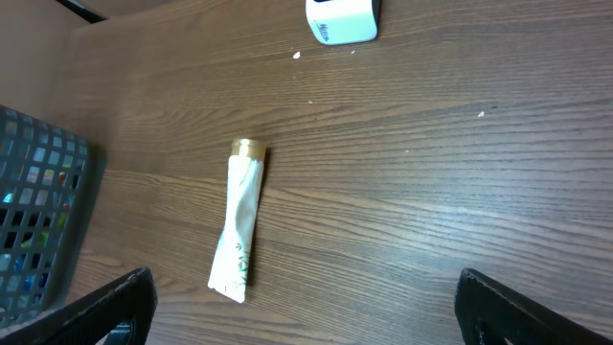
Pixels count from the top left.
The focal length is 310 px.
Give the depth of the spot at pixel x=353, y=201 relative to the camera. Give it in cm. 38.2
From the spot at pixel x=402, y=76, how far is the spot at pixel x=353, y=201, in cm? 17.0
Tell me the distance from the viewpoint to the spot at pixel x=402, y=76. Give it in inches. 15.4
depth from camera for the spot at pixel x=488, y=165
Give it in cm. 32.6
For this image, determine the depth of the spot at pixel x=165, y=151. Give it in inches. 22.1
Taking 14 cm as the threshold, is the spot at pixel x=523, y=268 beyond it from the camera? Yes
